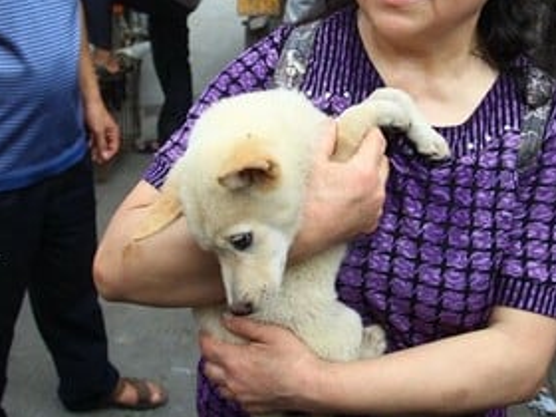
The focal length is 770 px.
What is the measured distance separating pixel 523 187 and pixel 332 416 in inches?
20.5

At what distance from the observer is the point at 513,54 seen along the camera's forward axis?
1.39 metres

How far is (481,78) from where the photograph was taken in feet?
4.46

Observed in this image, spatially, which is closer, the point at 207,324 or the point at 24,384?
the point at 207,324

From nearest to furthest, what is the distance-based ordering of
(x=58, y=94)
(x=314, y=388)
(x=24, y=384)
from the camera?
(x=314, y=388), (x=58, y=94), (x=24, y=384)

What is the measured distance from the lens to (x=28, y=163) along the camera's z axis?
2.50 metres

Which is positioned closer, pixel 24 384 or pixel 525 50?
pixel 525 50

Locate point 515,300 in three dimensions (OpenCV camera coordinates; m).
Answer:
(0.40, 0.16, 1.28)

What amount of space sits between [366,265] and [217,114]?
36 cm

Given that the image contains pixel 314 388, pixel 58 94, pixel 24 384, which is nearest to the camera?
pixel 314 388

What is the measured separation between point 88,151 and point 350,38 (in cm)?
176

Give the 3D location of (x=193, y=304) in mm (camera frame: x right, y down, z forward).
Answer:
(-141, 163, 1334)

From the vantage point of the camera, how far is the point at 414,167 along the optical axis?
128 centimetres

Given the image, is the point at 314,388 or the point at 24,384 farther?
the point at 24,384

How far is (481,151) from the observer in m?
1.27

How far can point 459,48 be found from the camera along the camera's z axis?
1358mm

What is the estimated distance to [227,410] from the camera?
1519 millimetres

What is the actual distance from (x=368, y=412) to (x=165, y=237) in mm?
427

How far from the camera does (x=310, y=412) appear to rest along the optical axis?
129cm

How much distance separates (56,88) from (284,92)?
1378mm

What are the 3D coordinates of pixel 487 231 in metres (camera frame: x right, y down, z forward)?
(0.35, 0.04, 1.27)

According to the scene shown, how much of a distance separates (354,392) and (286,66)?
575mm

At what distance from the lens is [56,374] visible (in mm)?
3597
